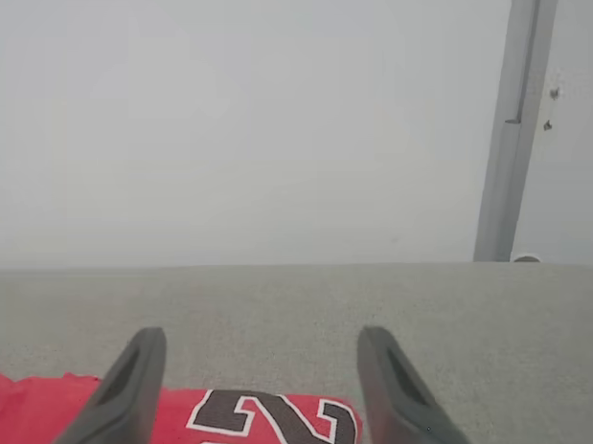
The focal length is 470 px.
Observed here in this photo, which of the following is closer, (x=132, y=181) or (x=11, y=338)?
(x=11, y=338)

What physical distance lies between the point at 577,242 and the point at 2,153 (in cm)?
83.2

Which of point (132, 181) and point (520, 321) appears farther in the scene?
point (132, 181)

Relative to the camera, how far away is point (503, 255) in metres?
0.729

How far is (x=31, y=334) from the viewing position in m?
0.354

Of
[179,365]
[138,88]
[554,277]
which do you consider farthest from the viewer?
[138,88]

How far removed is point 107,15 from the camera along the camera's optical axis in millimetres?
552

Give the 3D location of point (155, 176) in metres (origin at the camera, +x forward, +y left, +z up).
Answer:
(0.635, 0.191, 0.061)

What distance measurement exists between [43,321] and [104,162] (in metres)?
0.307

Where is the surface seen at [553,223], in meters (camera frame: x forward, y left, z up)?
(0.722, -0.370, -0.004)

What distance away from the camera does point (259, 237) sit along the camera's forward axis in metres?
0.670

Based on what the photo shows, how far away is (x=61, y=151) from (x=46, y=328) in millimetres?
336

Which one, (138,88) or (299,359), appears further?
(138,88)

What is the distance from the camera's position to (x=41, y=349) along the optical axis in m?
0.333

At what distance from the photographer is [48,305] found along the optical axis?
0.396 meters

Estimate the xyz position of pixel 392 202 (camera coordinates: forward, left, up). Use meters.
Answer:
(0.645, -0.126, 0.024)

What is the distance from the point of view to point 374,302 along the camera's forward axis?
1.278 ft

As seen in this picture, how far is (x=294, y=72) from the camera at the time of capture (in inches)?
22.89

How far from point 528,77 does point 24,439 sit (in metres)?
0.635

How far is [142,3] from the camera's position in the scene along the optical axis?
21.58 inches

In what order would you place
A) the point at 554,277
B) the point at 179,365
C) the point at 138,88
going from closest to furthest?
the point at 179,365 < the point at 554,277 < the point at 138,88

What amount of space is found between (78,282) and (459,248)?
1.610 feet

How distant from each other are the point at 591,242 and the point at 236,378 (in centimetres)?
64.1
